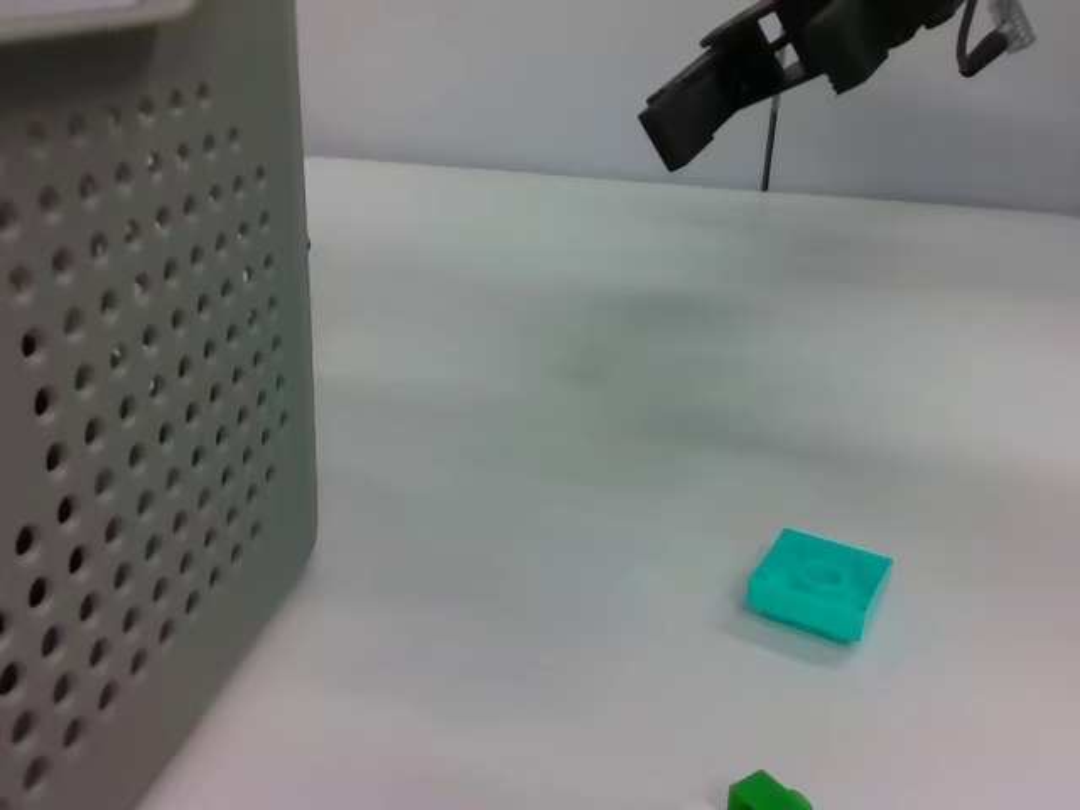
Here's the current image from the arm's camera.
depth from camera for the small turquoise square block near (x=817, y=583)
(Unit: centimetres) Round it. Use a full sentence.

Seen from the camera, the small turquoise square block near (x=817, y=583) lies at a depth of 28 cm.

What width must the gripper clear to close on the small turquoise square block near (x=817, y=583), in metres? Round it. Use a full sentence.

The physical width of the small turquoise square block near (x=817, y=583) comes out to 0.03 m.

